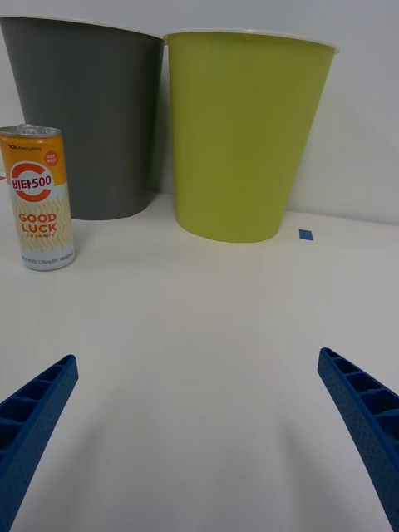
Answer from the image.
true width of the light green bin seen at (243, 134) (mm):
168
the gray bin seen at (91, 120) camera distance (mm):
387
estimated depth of the light green bin seen at (243, 134) (mm):
359
